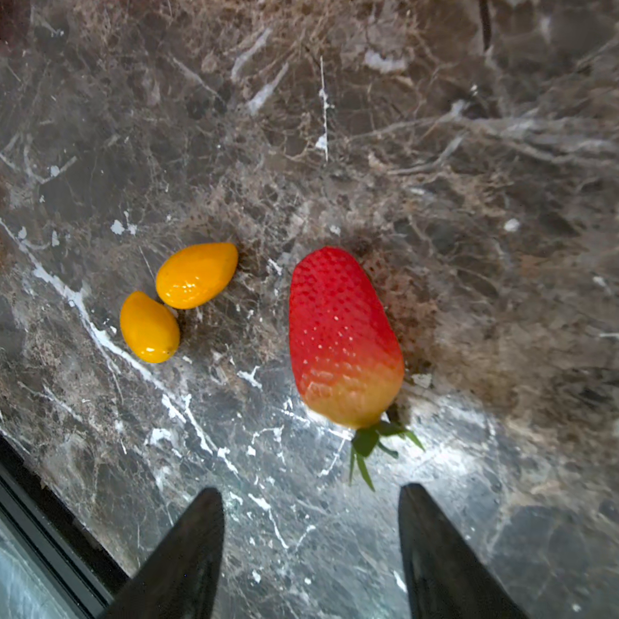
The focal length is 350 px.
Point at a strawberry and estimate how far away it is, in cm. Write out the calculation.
Position in the image: (348, 364)
Edges: (298, 390), (399, 345)
Apparent span = √((399 - 298)² + (390 - 345)²) = 111 px
Real span ≈ 3.7 cm
Depth = focal length · real span / apparent span = 350 · 3.7 / 111 = 11.7 cm
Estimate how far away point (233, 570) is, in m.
0.195
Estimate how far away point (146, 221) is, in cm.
18.5
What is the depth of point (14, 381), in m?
0.279
